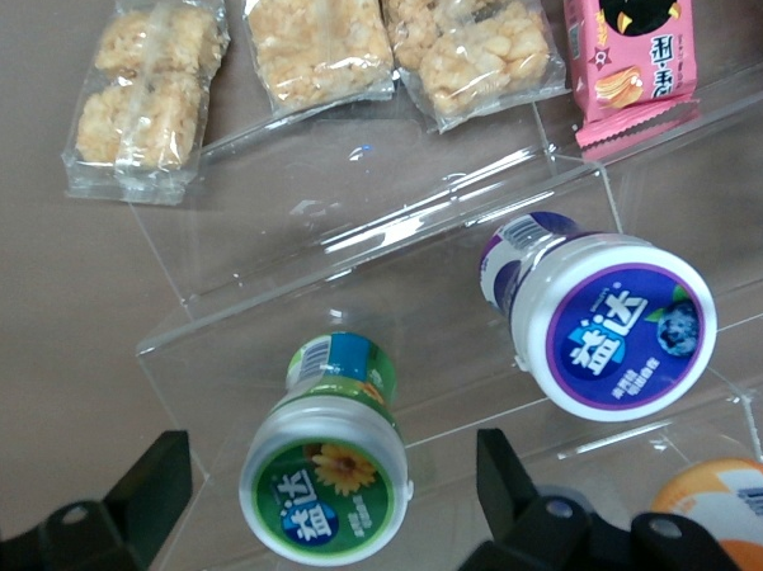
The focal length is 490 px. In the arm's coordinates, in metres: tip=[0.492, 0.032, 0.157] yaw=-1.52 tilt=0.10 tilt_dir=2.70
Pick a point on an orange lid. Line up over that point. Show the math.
Orange lid: pixel (716, 495)
Where the gripper would land: (337, 435)
Offset right in the image: about 0.121 m
Offset up in the image: about -0.022 m
Image right, in the arm's axes = (cos(yaw), sin(yaw)) = (cos(-1.52), sin(-1.52)) = (0.051, -0.999)
Image up, in the arm's axes = (-sin(yaw), cos(yaw)) = (0.999, 0.051)
Move = offset right * image right + offset up * image up = 0.121 * (0.051, -0.999) + (-0.022) * (0.999, 0.051) = (-0.016, -0.122) m
Goal = tip + move = (0.492, 0.032) + (-0.016, -0.122) = (0.476, -0.090) m
Distance to move = sqrt((-0.016)^2 + (-0.122)^2) = 0.123 m
Lined up before the move (within 0.02 m)? 0.123 >= 0.02, so no
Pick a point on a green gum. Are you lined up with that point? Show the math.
Green gum: pixel (326, 480)
Where the gripper would land: (337, 435)
Offset right in the image: about -0.004 m
Offset up in the image: about -0.013 m
Image right, in the arm's axes = (cos(yaw), sin(yaw)) = (cos(-1.52), sin(-1.52)) = (0.051, -0.999)
Image up, in the arm's axes = (-sin(yaw), cos(yaw)) = (0.999, 0.051)
Move = offset right * image right + offset up * image up = -0.004 * (0.051, -0.999) + (-0.013) * (0.999, 0.051) = (-0.013, 0.003) m
Goal = tip + move = (0.492, 0.032) + (-0.013, 0.003) = (0.479, 0.035) m
Distance to move = sqrt((-0.013)^2 + 0.003^2) = 0.013 m
Lined up (within 0.02 m)? 0.013 < 0.02, so yes
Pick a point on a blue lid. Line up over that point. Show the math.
Blue lid: pixel (613, 326)
Where the gripper would land: (337, 435)
Offset right in the image: about 0.080 m
Offset up in the image: about 0.038 m
Image right, in the arm's axes = (cos(yaw), sin(yaw)) = (cos(-1.52), sin(-1.52)) = (0.051, -0.999)
Image up, in the arm's axes = (-sin(yaw), cos(yaw)) = (0.999, 0.051)
Move = offset right * image right + offset up * image up = 0.080 * (0.051, -0.999) + 0.038 * (0.999, 0.051) = (0.042, -0.078) m
Goal = tip + move = (0.492, 0.032) + (0.042, -0.078) = (0.534, -0.046) m
Distance to move = sqrt(0.042^2 + (-0.078)^2) = 0.089 m
Lined up before the move (within 0.02 m)? 0.089 >= 0.02, so no
